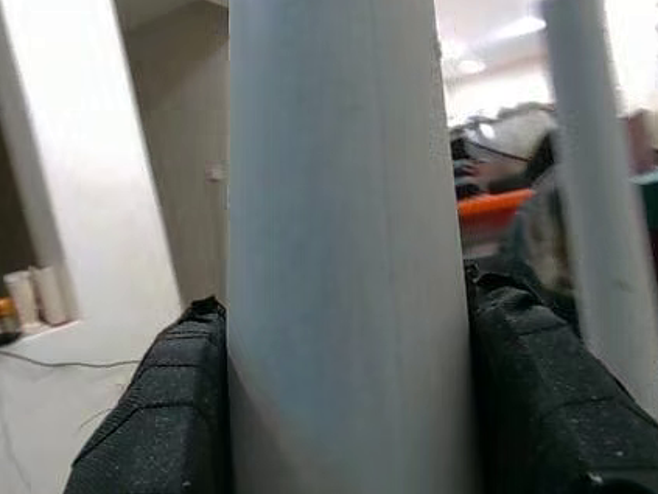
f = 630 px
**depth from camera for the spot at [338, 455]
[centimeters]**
7.3cm.

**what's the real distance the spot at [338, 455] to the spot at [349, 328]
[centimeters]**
1.5cm.

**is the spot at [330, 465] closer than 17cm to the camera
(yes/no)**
Yes.

